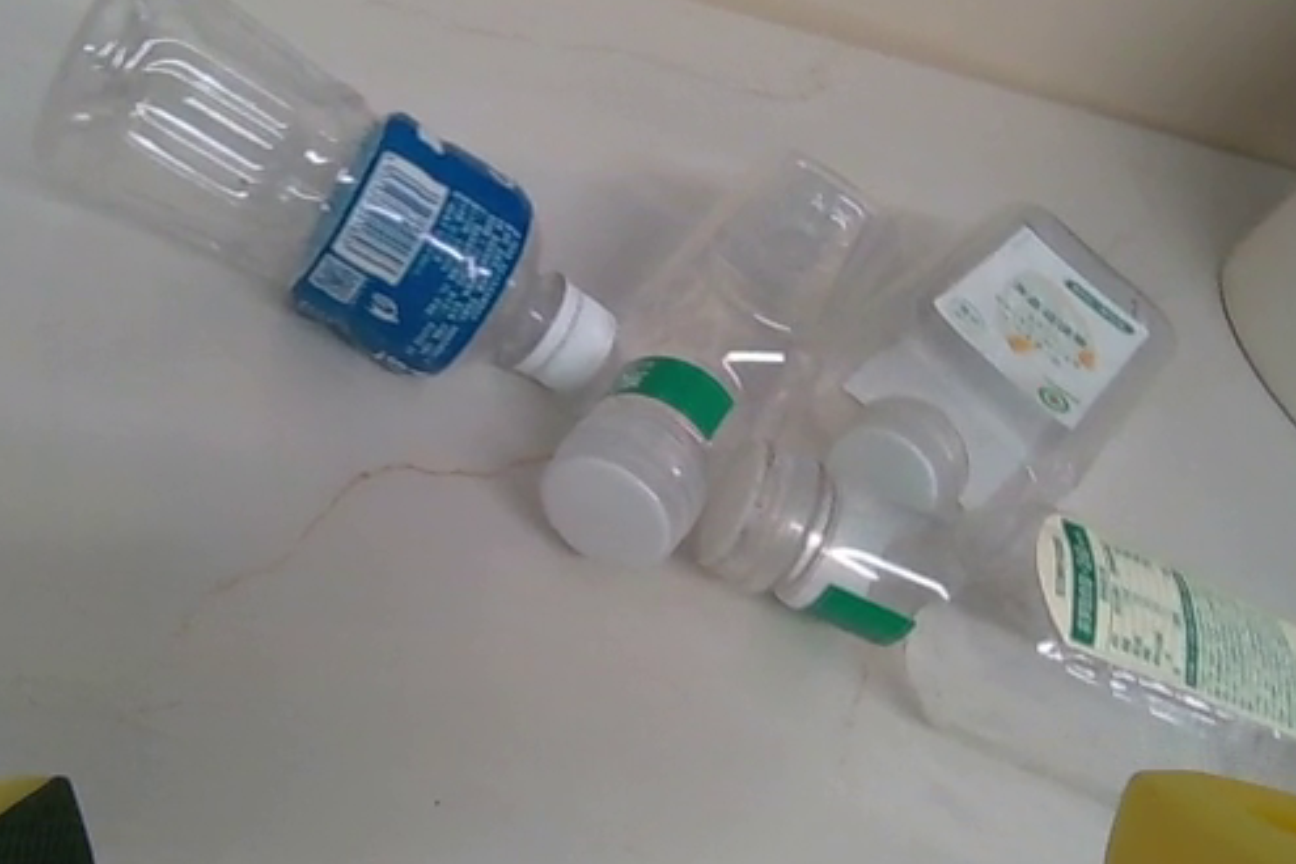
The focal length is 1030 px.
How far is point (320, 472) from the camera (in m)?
0.272
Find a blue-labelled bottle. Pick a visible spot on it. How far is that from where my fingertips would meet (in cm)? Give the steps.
Where the fingertips would meet: pixel (594, 826), depth ≈ 9.4 cm
Blue-labelled bottle: pixel (189, 119), depth ≈ 24.0 cm
Ahead = object depth - fingertip depth = 24.0 - 9.4 = 14.6 cm
Right of the fingertips ≈ -9.3 cm
Down from the fingertips ≈ -11.1 cm
Straight-line distance = sqrt(ahead^2 + right^2 + down^2) = sqrt(14.6^2 + (-9.3)^2 + (-11.1)^2) = 20.6 cm
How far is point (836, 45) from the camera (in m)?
0.531
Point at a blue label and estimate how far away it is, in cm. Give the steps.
Location: (428, 236)
Edges: (354, 347), (472, 158)
Size in pixels = sqrt((472 - 354)^2 + (347 - 158)^2) = 223 px
Real size ≈ 6.0 cm
Depth = focal length * real size / size in pixels = 1030 * 6.0 / 223 = 27.7 cm
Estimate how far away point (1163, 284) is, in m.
0.523
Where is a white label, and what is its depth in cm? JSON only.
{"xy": [1127, 608], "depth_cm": 26.6}
